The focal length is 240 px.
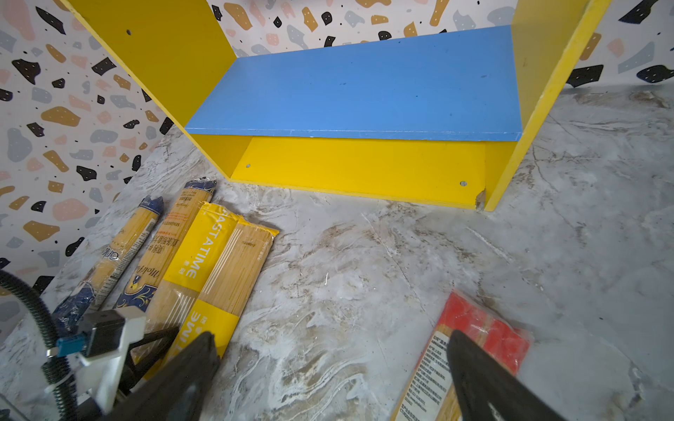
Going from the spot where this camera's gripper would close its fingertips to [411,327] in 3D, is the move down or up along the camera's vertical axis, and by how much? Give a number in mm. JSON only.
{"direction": "down", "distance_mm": 93}

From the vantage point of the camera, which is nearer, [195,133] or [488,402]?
[488,402]

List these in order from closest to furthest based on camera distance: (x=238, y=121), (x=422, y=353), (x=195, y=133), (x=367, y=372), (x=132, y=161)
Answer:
(x=422, y=353), (x=367, y=372), (x=238, y=121), (x=195, y=133), (x=132, y=161)

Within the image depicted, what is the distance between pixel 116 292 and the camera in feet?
1.492

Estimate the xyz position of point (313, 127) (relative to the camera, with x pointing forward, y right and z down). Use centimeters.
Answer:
(32.6, -2.6, -10.4)

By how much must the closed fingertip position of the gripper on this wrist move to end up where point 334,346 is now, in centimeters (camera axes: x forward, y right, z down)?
(22.0, 0.4, 12.2)

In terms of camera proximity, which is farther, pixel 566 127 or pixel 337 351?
pixel 566 127

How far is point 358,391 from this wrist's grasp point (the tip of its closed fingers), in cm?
24.8

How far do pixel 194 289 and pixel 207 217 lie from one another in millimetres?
125

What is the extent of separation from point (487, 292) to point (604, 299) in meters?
0.117

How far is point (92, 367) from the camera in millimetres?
232

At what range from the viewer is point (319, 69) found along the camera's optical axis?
394mm

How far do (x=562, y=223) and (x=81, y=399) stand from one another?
61.8 centimetres

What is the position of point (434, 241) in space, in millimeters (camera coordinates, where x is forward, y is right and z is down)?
(350, 152, 46)

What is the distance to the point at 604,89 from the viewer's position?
16.09 inches

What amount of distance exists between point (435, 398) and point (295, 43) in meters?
0.641

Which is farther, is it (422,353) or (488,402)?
(422,353)

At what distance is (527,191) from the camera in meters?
0.352

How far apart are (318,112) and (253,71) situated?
20.7 centimetres

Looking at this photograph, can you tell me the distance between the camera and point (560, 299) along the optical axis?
0.913 feet

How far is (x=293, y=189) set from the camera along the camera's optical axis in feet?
1.543

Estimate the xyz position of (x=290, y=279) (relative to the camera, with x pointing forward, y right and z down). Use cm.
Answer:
(37.9, -6.6, 10.6)

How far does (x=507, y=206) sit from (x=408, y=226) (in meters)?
0.144

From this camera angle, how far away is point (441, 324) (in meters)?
0.278

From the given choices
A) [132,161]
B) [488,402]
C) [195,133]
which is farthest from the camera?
[132,161]

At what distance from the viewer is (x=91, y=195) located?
62.2cm

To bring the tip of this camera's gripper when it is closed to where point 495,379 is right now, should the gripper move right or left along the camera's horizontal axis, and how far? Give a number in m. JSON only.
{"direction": "right", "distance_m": 0.049}
